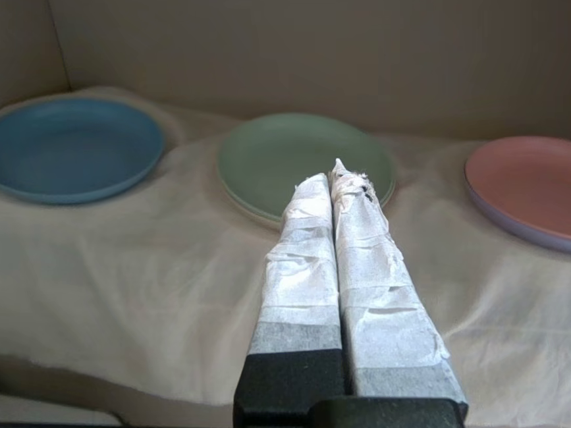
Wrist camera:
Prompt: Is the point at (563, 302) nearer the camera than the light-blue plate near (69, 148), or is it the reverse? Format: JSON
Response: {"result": "point at (563, 302)"}

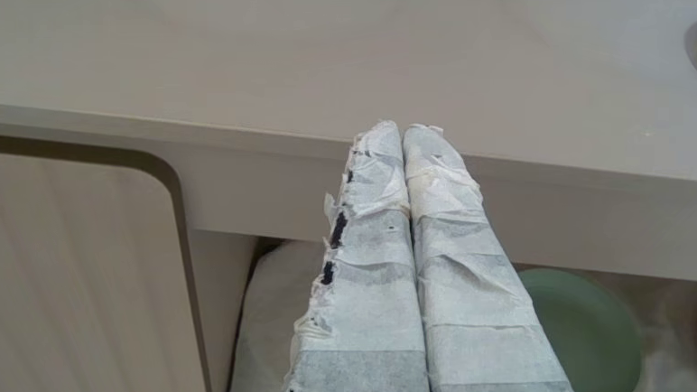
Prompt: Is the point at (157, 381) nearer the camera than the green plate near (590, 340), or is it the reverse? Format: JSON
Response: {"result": "point at (157, 381)"}

